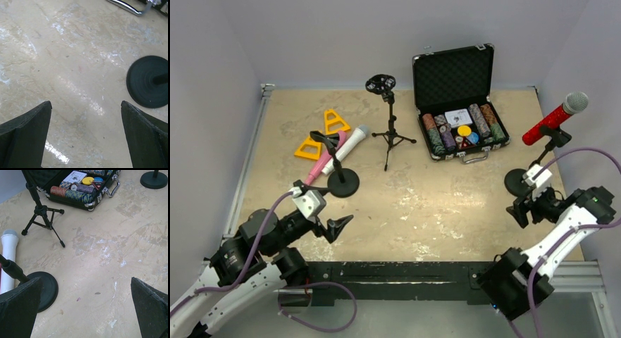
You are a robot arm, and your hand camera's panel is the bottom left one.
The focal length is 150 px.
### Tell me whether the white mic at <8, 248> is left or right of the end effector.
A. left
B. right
A

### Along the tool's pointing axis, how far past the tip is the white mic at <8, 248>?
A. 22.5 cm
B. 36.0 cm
A

